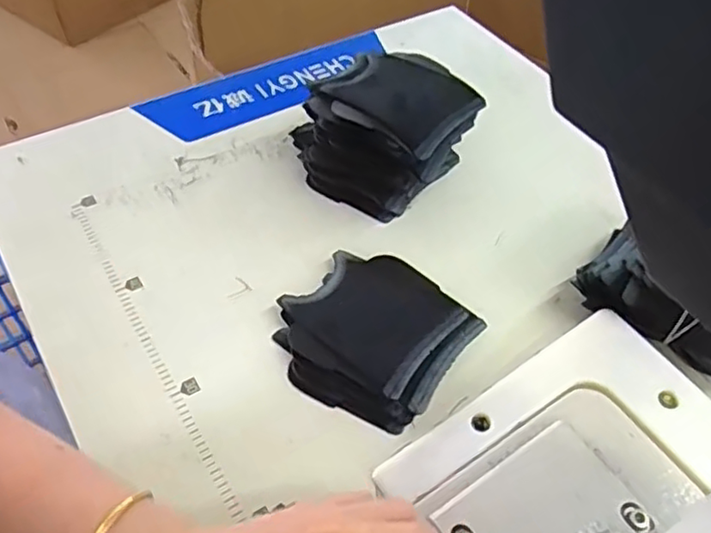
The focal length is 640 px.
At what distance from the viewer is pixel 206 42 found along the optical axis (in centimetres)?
103.7

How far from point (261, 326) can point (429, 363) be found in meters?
0.122

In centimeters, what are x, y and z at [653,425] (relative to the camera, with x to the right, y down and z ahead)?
(18.4, 9.8, 39.3)

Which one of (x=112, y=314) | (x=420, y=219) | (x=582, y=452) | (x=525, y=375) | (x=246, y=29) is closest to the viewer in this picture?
(x=582, y=452)

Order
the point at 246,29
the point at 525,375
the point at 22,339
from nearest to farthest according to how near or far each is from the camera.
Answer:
the point at 525,375, the point at 22,339, the point at 246,29

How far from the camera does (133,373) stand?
1.410ft

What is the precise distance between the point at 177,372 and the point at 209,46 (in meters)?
0.770

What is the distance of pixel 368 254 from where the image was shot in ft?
1.601

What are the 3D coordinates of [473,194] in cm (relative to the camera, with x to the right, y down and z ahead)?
(10.2, -6.2, 55.2)

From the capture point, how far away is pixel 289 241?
1.644ft

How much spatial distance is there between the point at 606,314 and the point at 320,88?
10.80 inches

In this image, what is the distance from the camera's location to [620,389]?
1.332 ft

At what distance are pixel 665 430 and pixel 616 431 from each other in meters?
0.033

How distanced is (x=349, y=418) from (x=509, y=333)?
0.134 m

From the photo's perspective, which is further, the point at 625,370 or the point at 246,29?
the point at 246,29

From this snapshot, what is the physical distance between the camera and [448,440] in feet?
1.292

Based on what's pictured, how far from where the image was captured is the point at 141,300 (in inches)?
18.18

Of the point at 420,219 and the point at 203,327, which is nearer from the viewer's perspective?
the point at 203,327

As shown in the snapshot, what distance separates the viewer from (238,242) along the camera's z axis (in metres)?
0.498

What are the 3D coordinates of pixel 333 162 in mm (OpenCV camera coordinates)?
(-18, -83, 510)

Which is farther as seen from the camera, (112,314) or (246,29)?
(246,29)

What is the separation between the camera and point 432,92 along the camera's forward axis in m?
0.512

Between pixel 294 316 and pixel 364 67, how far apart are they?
222 millimetres
